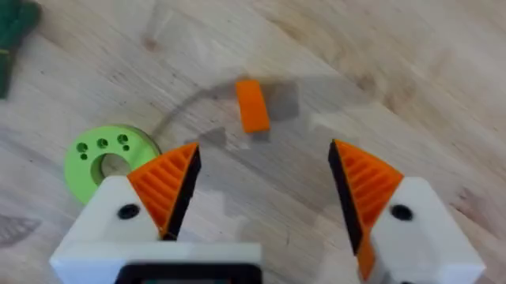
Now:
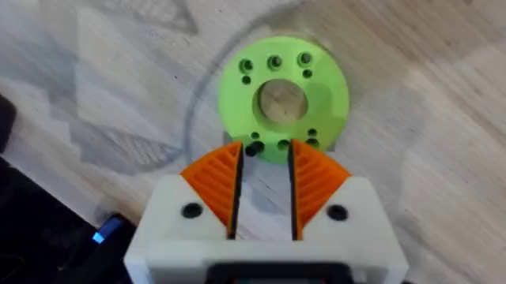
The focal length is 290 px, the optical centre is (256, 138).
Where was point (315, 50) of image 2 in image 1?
[129, 133]
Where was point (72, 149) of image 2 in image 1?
out of view
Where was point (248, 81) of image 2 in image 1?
[85, 157]
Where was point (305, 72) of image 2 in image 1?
[124, 147]
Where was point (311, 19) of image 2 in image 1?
[128, 113]
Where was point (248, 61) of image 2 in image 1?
[84, 144]
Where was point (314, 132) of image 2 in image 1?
hidden
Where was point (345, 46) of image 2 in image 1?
[154, 128]
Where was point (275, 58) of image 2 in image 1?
[104, 140]
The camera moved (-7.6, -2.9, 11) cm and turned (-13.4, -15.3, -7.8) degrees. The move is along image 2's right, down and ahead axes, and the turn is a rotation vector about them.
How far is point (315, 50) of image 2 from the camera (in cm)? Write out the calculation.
Same point in image 1: (129, 133)
Lens distortion: small
Corrected for the turn = (129, 133) rotated by (13.4, 15.3, 7.8) degrees = (217, 55)
Parallax in x = 217 − 315 = -98 px
Pixels from centre = 217 − 256 = -39 px
Depth = (focal length × move right − pixels from centre × move ahead) ÷ parallax = (290 × (-7.6) − (-39) × 11) ÷ (-98) = (-2204 − (-429)) ÷ (-98) = -1775 ÷ (-98) = 18.1 cm
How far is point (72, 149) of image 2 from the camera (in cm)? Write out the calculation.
Same point in image 1: out of view, so can't triangulate
Depth by eye ≈ 27.3 cm
